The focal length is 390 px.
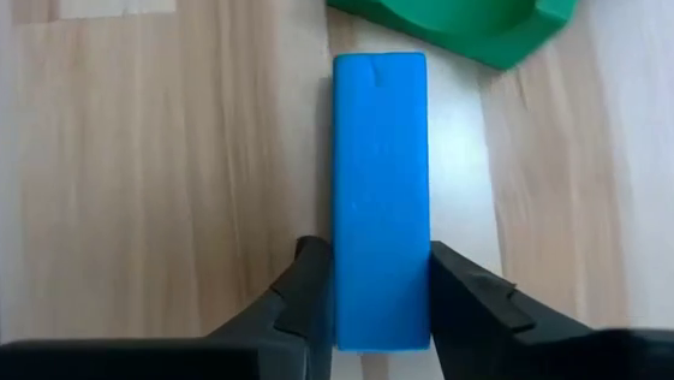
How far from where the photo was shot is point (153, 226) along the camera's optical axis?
0.343 ft

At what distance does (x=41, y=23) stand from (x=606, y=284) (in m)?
0.171

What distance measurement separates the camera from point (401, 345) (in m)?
0.094

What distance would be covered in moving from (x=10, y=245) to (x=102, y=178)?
0.095ft

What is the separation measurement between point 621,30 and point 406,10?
65mm

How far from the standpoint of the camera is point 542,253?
0.107 m

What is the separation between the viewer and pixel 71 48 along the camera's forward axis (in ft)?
0.350

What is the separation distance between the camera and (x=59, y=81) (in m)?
0.106

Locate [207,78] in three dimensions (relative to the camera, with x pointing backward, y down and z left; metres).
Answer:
(-0.107, -0.030, 0.035)

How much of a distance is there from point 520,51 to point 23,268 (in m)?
0.141

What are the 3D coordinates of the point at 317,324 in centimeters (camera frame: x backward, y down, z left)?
(-7.5, 2.6, 0.4)

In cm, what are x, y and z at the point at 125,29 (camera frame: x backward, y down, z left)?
(-10.8, -4.4, 5.8)

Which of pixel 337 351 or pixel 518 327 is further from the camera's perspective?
pixel 337 351

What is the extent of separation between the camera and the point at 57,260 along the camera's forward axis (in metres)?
0.103

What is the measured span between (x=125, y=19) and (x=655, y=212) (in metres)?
0.157

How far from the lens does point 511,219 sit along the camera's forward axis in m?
0.107

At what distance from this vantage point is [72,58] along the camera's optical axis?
0.107m

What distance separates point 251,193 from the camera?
106mm

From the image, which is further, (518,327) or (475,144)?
(475,144)

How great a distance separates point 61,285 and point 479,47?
127 millimetres

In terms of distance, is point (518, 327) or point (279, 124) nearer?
point (518, 327)
